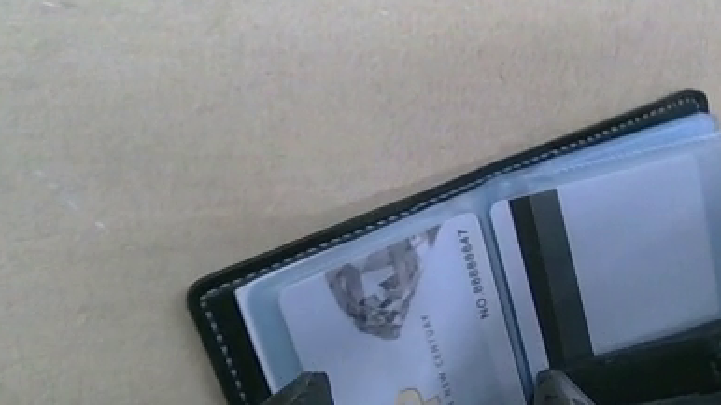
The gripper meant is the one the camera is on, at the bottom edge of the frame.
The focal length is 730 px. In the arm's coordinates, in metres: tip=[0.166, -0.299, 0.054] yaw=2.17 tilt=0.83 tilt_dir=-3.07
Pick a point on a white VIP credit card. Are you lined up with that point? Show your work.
White VIP credit card: at (400, 323)
Going straight down, the gripper lands at: (374, 353)
Offset right in the image ≈ 0.007 m
Offset up in the image ≈ 0.006 m
Image right, in the arm's axes = (cos(yaw), sin(yaw)) = (cos(2.17), sin(2.17)) = (-0.564, 0.826)
Image up, in the arm's axes = (-sin(yaw), cos(yaw)) = (-0.826, -0.564)
Move = offset right × image right + offset up × image up = 0.007 × (-0.564, 0.826) + 0.006 × (-0.826, -0.564) = (-0.009, 0.002) m
Target = tip + move = (0.166, -0.299) + (-0.009, 0.002) = (0.157, -0.297) m
Distance to move = √((-0.009)² + 0.002²) = 0.009 m
Lined up (within 0.02 m)? 0.009 < 0.02, so yes
